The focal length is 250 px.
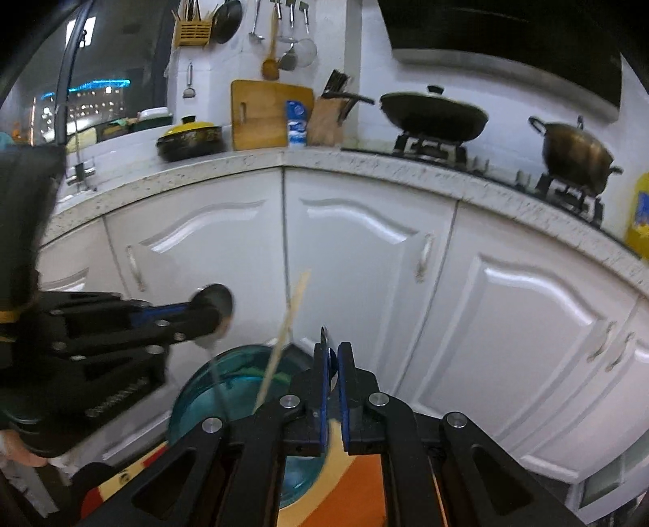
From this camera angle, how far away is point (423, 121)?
0.507 m

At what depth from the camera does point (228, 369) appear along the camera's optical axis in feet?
0.590

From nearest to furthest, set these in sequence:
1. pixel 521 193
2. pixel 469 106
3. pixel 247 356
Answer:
pixel 247 356
pixel 521 193
pixel 469 106

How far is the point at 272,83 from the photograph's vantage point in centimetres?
69.3

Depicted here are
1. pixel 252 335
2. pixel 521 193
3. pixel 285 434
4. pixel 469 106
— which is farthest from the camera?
pixel 252 335

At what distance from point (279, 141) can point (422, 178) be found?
0.677 meters

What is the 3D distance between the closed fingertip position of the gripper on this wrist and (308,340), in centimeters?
79.8

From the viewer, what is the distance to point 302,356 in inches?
37.21

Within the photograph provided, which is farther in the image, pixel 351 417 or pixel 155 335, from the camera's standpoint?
pixel 155 335

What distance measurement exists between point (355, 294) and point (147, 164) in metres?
0.920

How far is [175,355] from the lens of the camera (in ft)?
1.836

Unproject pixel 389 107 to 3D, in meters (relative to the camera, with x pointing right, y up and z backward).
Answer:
(0.171, 0.491, -0.535)

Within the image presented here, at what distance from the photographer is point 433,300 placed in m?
0.508

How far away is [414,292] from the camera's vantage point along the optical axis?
1.743 ft

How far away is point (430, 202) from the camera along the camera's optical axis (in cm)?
41.9

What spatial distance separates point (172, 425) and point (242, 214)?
0.537 m

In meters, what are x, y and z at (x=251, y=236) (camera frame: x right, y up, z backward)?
(-0.200, 0.136, -0.636)

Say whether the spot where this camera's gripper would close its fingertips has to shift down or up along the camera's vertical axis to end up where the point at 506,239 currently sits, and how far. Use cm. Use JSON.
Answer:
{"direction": "up", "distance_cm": 12.2}

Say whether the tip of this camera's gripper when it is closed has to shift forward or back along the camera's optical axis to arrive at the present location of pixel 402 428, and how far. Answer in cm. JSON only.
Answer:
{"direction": "back", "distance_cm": 6.4}

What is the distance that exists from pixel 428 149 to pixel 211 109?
2.844 ft

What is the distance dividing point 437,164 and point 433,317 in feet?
1.082

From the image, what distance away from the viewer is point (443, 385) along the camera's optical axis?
581mm

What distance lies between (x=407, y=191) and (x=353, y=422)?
1.493 ft

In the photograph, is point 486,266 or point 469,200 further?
point 486,266

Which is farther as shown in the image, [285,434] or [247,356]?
[247,356]

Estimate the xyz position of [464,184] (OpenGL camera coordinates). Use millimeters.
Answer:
(229, 172, -344)

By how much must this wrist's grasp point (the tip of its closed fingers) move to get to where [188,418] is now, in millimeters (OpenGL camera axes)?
(-110, -66, -25)
